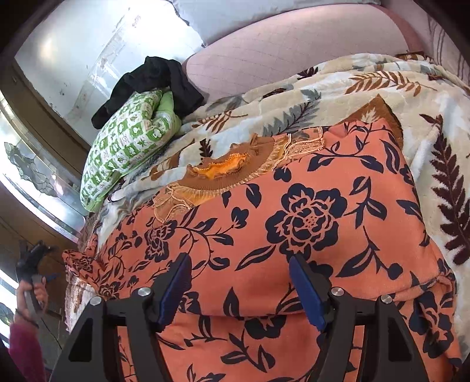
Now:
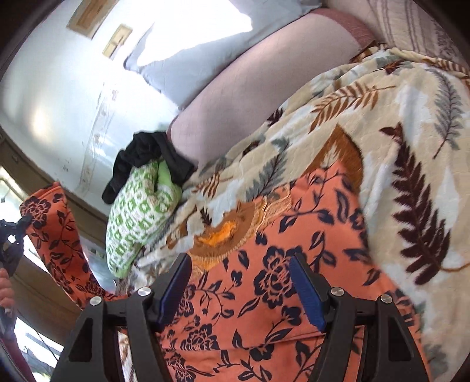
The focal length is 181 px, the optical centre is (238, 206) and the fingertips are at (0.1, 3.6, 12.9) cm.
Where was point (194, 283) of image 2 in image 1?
[177, 219]
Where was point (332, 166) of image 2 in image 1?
[377, 121]
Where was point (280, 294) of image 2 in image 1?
[307, 245]
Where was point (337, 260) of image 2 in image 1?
[387, 211]
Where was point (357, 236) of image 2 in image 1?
[410, 191]
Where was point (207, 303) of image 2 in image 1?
[190, 246]
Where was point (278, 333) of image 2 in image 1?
[298, 300]
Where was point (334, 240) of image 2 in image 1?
[383, 189]
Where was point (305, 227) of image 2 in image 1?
[344, 170]
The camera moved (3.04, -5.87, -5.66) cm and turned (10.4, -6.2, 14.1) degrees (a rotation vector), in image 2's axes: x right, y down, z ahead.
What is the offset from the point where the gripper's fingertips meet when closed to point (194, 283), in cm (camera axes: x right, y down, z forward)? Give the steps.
Match in image 1: (177, 219)
Lens distortion: too large to triangulate
Depth by eye ≈ 29.0 cm
Right of the camera ≈ -7.6 cm
Down from the camera ≈ 13.4 cm
Offset = (right, down, depth) - fingertips = (-7.6, 13.4, 29.0) - (0.1, 3.6, 12.9) = (-7.7, 9.8, 16.1) cm
If I closed now, would that point be between the fingertips? no
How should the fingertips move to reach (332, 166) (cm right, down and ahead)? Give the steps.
Match in image 1: (377, 121)
Lens distortion: too large to triangulate
Depth by eye ≈ 20.1 cm
Right of the camera ≈ 11.9 cm
Down from the camera ≈ -5.1 cm
Offset = (right, down, depth) - fingertips = (11.9, -5.1, 20.1) - (0.1, 3.6, 12.9) = (11.8, -8.7, 7.2) cm
If I closed now, would that point be between the fingertips? no
